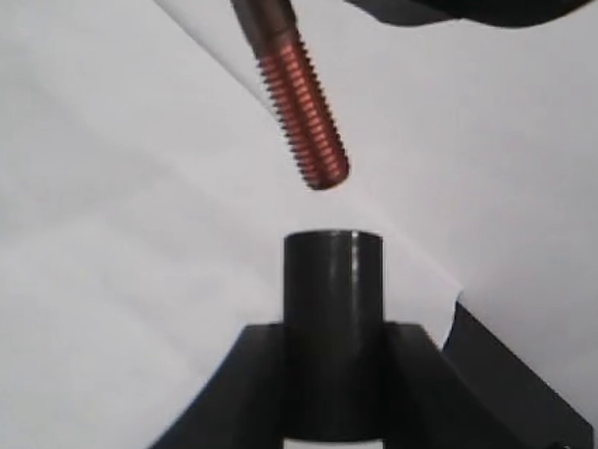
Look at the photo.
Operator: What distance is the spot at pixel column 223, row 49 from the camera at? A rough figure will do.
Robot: Estimated at 80 cm.
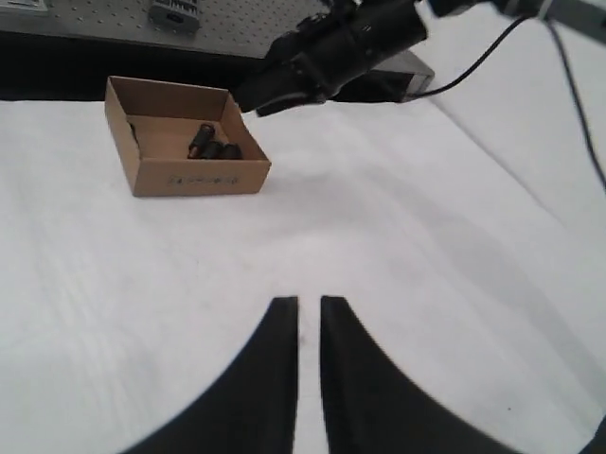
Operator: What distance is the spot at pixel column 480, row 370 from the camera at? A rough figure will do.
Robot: Estimated at 52 cm.
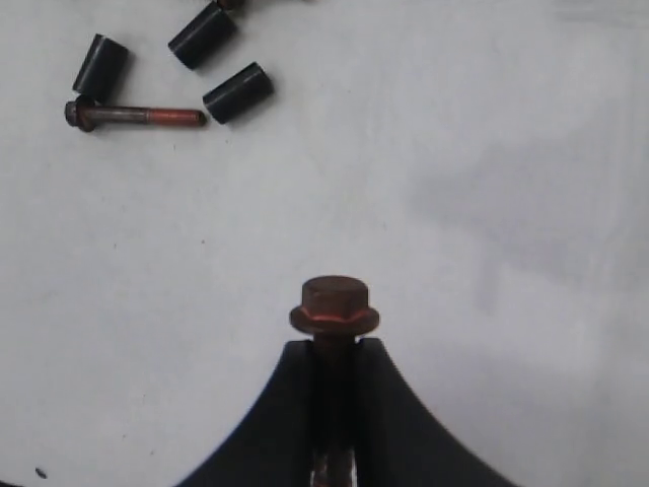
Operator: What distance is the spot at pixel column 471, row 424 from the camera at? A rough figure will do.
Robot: Estimated at 25 cm.
